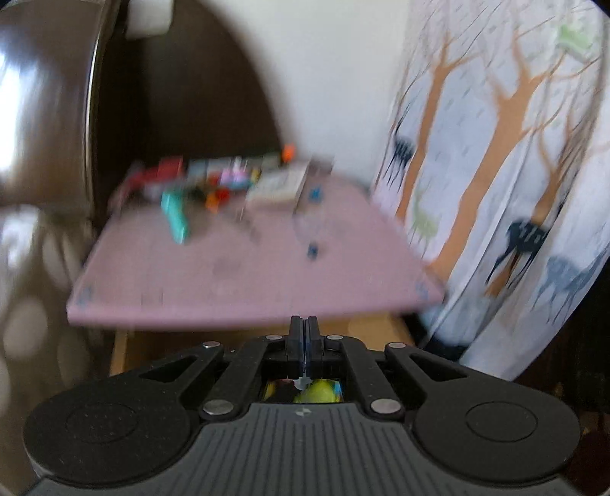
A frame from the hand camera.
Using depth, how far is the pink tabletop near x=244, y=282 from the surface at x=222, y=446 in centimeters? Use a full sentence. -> Going straight from the pink tabletop near x=244, y=282 to the surface at x=222, y=446 covers 27.9 cm.
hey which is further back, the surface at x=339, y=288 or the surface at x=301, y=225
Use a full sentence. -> Of the two, the surface at x=339, y=288 and the surface at x=301, y=225, the farther is the surface at x=301, y=225.
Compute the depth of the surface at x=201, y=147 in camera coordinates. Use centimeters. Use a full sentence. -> Seen from the camera, the surface at x=201, y=147 lies at a depth of 50.9 cm.
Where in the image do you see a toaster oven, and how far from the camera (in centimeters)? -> I can't find the toaster oven in this picture.
